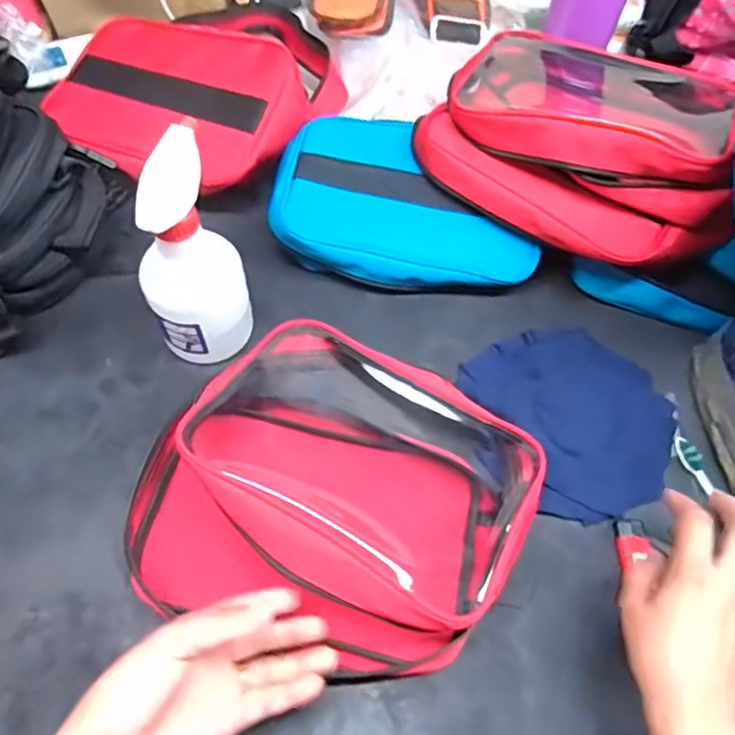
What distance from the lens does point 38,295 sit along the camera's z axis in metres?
0.52

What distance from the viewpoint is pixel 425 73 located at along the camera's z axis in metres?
0.60

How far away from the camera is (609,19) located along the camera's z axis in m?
0.65

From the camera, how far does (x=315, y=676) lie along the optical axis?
0.36 m

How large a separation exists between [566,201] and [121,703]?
478mm

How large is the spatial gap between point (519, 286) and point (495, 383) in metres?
0.11

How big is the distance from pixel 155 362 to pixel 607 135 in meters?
0.43

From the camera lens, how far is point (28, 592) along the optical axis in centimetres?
42.1

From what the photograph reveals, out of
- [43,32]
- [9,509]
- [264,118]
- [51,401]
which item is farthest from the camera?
[43,32]

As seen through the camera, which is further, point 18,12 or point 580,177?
point 18,12

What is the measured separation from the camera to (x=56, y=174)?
50.8 centimetres

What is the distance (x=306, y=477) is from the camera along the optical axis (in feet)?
1.50

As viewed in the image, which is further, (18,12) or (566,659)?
(18,12)

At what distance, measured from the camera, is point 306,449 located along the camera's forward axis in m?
0.47

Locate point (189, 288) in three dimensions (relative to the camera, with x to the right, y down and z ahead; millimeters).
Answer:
(-136, -61, 452)

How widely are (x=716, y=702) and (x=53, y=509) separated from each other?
0.46m

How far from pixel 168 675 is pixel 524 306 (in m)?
0.42

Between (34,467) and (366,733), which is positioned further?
(34,467)

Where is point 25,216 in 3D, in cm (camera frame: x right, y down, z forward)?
(-28.4, -12.6, 49.1)

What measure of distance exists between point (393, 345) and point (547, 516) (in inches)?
7.65

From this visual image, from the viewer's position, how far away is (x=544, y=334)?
54.1cm

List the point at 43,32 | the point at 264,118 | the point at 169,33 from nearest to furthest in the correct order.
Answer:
the point at 264,118 → the point at 169,33 → the point at 43,32

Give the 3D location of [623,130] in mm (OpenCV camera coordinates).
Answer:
(208, -193, 481)
